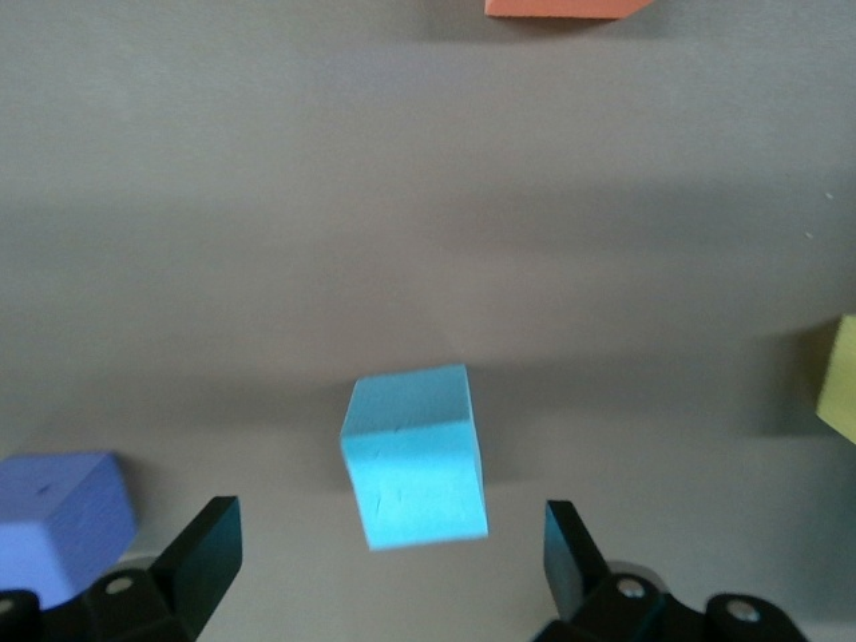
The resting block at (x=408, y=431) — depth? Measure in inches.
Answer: Roughly 9 in.
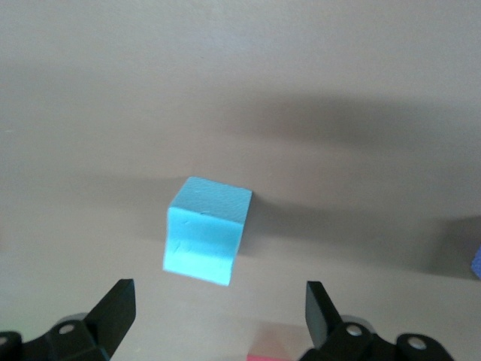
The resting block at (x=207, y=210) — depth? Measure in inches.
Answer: Roughly 9 in.
